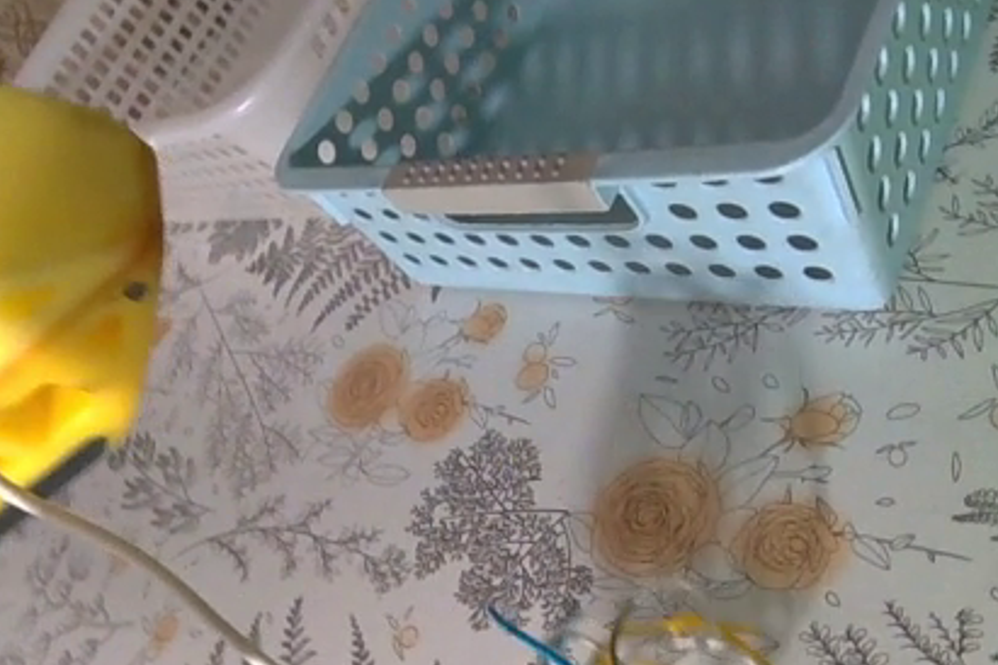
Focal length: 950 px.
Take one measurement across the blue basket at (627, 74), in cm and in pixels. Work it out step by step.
True span ≈ 21.5 cm
Edges: (326, 81), (962, 81)
Span in pixels = 962 - 326 = 636 px
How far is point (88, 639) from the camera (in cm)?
41.6
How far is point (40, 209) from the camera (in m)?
0.089
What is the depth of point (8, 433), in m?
0.106
